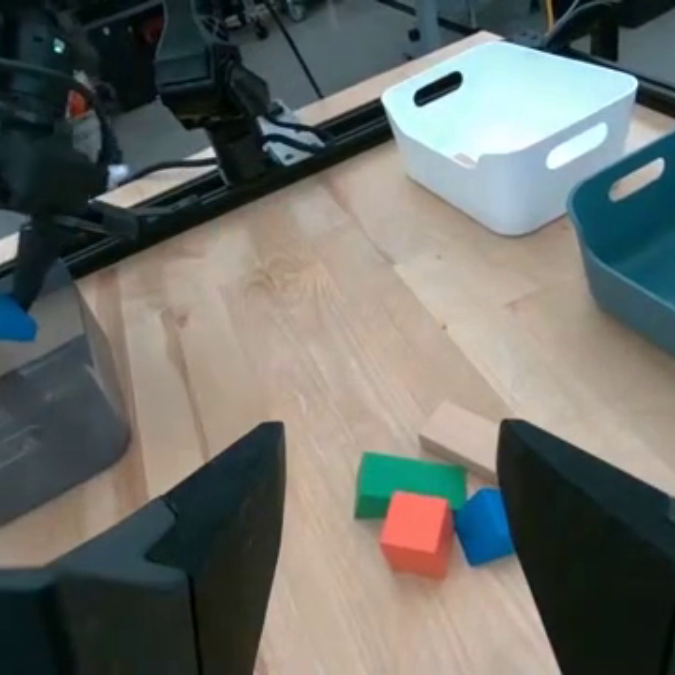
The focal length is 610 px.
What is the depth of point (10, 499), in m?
0.409
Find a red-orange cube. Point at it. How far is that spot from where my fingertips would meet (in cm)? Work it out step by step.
Where the fingertips would meet: at (390, 443), depth ~ 10.9 cm
Red-orange cube: at (417, 527), depth ~ 30.3 cm
Forward = object depth - fingertip depth = 30.3 - 10.9 = 19.4 cm
Right of the fingertips ~ 3.2 cm
Down from the fingertips ~ 7.5 cm
Total distance = sqrt(forward**2 + right**2 + down**2) = sqrt(19.4**2 + 3.2**2 + 7.5**2) = 21.0 cm
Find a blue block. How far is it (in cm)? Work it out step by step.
Position in the image: (480, 524)
Opposite edges: (472, 495), (494, 559)
Apparent span = sqrt((494 - 472)**2 + (559 - 495)**2) = 68 px
Real span ~ 3.3 cm
Distance = focal length * real span / apparent span = 610 * 3.3 / 68 = 29.6 cm
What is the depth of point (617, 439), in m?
0.336
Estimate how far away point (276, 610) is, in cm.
32.4
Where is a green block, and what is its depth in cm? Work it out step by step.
Position in the image: (389, 471)
Opposite edges: (357, 485), (464, 485)
Apparent span = 464 - 357 = 107 px
Real span ~ 6.0 cm
Distance = focal length * real span / apparent span = 610 * 6.0 / 107 = 34.2 cm
